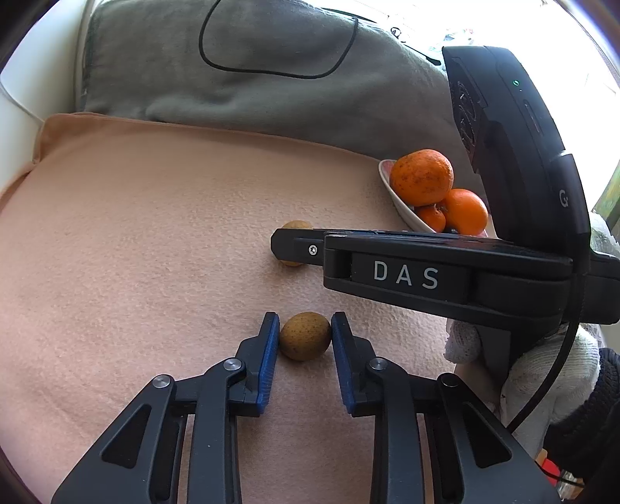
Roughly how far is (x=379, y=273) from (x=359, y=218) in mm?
164

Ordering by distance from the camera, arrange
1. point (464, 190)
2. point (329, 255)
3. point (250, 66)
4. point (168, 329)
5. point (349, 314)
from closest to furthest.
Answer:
point (329, 255) < point (168, 329) < point (349, 314) < point (250, 66) < point (464, 190)

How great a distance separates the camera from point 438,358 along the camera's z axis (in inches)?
5.49

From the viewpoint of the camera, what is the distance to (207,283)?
0.425 ft

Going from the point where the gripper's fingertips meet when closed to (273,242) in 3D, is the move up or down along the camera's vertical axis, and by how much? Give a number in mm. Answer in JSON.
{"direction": "up", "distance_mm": 44}

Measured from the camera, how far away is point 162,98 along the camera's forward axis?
0.20 m

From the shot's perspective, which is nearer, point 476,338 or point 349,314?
point 476,338

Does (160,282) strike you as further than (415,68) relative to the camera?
No

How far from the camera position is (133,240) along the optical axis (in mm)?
127

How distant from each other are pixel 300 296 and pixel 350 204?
12.5 centimetres

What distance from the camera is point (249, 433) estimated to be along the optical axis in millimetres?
83

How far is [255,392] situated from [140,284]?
0.09 m

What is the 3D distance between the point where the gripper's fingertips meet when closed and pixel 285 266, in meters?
0.04

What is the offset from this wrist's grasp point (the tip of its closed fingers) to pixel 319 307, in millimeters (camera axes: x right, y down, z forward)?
(9, -4, 13)

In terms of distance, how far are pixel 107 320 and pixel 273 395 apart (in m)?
0.10

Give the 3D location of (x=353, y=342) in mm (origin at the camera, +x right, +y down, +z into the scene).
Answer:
(20, 36, 94)

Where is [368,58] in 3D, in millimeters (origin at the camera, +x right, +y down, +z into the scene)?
(73, -232, 198)

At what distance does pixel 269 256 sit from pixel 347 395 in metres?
0.11

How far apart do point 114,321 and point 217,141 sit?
21.9cm

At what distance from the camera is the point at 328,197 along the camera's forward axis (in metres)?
0.23

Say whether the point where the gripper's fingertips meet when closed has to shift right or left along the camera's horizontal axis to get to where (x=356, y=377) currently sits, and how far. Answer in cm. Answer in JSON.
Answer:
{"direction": "right", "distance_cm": 1.8}

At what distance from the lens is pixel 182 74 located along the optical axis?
0.18 m

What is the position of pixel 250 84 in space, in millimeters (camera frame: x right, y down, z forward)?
(-61, -193, 209)

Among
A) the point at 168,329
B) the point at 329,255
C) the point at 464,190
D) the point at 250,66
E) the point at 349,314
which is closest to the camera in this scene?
the point at 329,255

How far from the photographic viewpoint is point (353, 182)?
26.4cm

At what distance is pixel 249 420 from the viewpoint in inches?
3.43

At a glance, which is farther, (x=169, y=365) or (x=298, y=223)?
(x=298, y=223)
